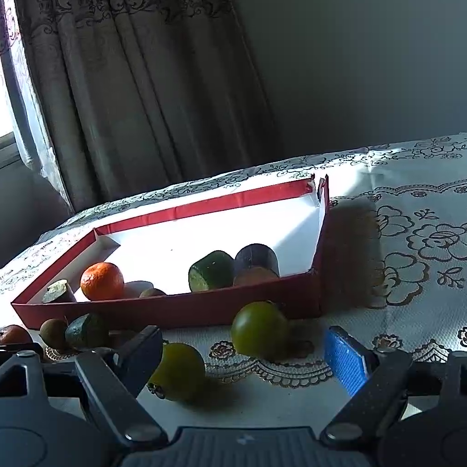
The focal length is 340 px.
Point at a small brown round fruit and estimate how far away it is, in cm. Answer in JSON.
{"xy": [12, 334], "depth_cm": 25.1}
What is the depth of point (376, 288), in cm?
23.1
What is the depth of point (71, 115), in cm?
78.5
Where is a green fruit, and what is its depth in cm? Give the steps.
Location: (259, 332)
Endpoints: (232, 324), (288, 334)
Size in pixels = sqrt((288 - 232)^2 + (334 - 324)^2) = 57 px
True size ≈ 3.4 cm
Depth = focal length * true size / size in pixels = 340 * 3.4 / 57 = 20.3 cm
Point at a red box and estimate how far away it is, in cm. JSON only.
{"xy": [297, 293], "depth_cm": 21.7}
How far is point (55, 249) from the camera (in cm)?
57.8
